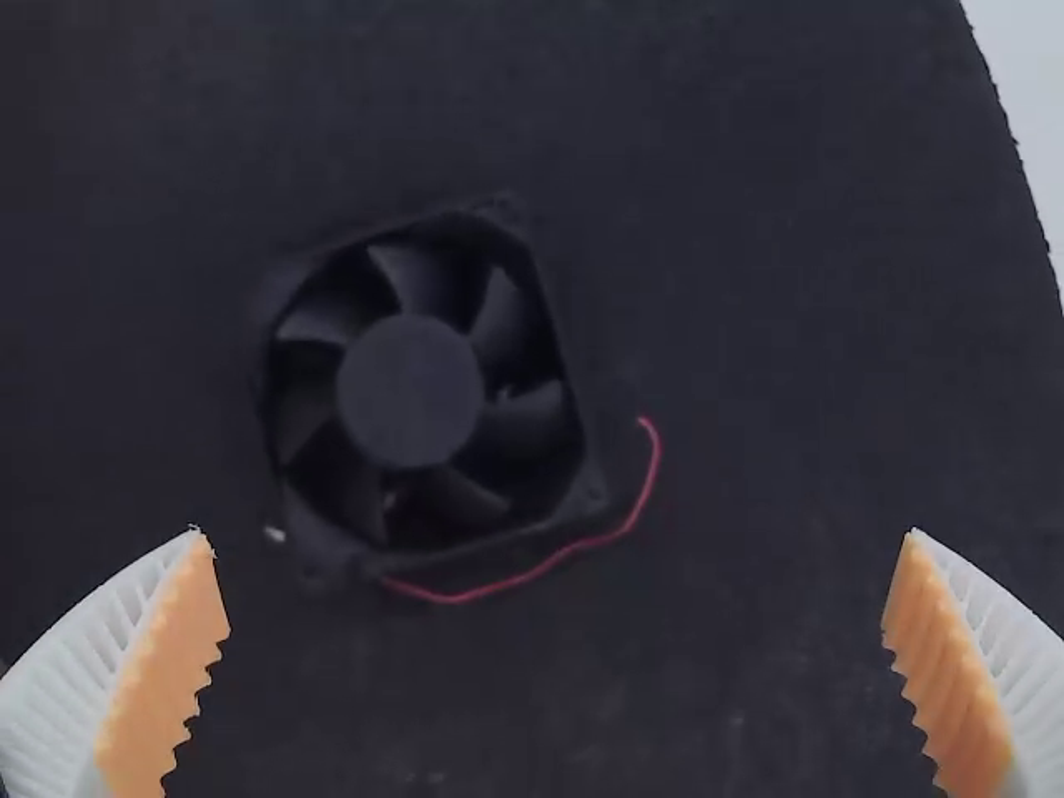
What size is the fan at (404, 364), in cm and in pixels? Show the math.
True size: about 9.7 cm
Edge pixels: (369, 236), (456, 552)
Size in pixels = sqrt((456 - 369)^2 + (552 - 236)^2) = 328 px
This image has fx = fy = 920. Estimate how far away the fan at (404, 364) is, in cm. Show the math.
Distance from the camera = focal length * true size / size in pixels = 920 * 9.7 / 328 = 27.2 cm
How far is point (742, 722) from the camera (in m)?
0.284
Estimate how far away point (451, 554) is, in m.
0.271
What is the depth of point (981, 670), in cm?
10.0
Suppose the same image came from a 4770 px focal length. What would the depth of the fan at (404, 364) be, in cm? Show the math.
Distance from the camera = focal length * true size / size in pixels = 4770 * 9.7 / 328 = 141.1 cm
